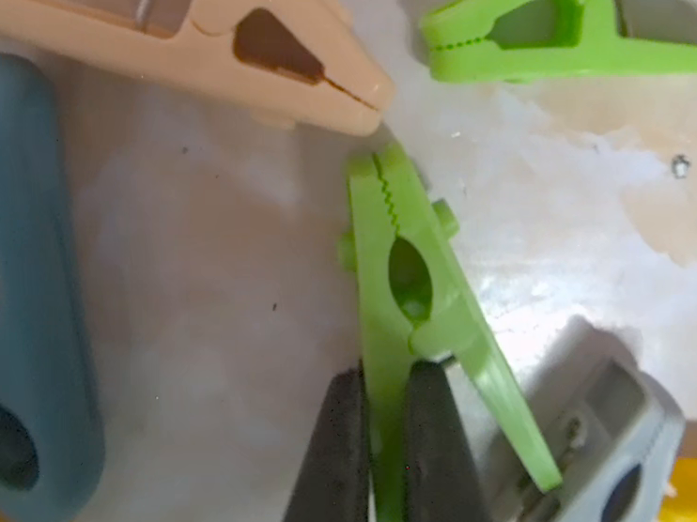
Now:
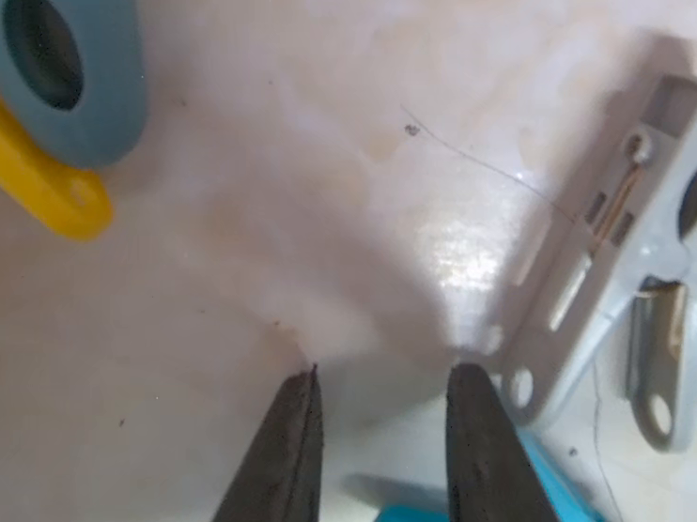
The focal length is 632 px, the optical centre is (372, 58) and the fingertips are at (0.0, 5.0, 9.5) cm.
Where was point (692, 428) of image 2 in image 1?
out of view
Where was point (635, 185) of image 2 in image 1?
[568, 469]
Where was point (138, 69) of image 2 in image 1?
[94, 423]
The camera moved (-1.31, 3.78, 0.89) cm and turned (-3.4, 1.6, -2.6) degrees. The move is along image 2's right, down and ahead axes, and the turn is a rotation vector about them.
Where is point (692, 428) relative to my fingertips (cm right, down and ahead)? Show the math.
Same point in image 1: out of view, so can't triangulate
Depth ≈ 10.0 cm
Right of the camera ≈ 5.1 cm
Down from the camera ≈ 5.5 cm
Offset = (right, down, depth) - fingertips = (5.1, 5.5, 10.0) - (0.0, 5.0, 9.5) = (5.1, 0.5, 0.5) cm
If I closed now, would that point be between the fingertips? no
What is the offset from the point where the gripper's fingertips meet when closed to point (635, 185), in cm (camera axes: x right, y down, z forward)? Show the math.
Same point in image 1: (568, 469)
Lens distortion: small
With the camera's turn undone = (568, 469) rotated by (3.4, -1.6, 2.6) degrees = (525, 422)
Disparity in y = 422 - 185 = 237 px
Pixels from centre = 422 - 58 = 364 px
Depth = (focal length * move down - pixels from centre * move ahead) / disparity = (632 * 3.78 - 364 * 0.89) / 237 = (2388.96 - 323.96) / 237 = 2065 / 237 = 8.7 cm
Right of the camera ≈ 3.6 cm
Down from the camera ≈ 1.6 cm
Offset = (right, down, depth) - fingertips = (3.6, 1.6, 8.7) - (0.0, 5.0, 9.5) = (3.6, -3.4, -0.8) cm
If I closed now, would that point be between the fingertips? no
